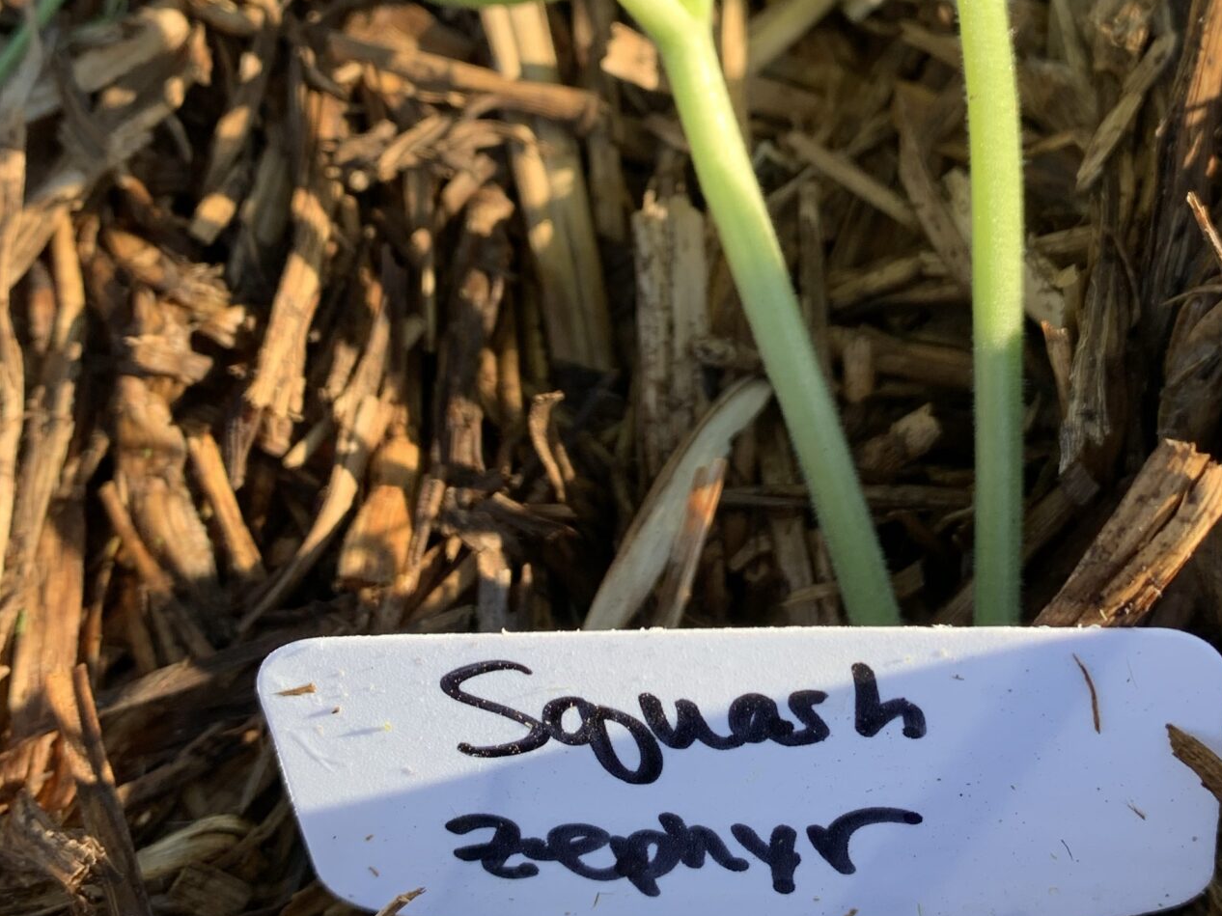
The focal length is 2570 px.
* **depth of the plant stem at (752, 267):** 19 cm
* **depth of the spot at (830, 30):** 23 cm
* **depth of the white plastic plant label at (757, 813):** 17 cm
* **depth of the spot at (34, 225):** 21 cm
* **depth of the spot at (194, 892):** 19 cm
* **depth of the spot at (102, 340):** 21 cm
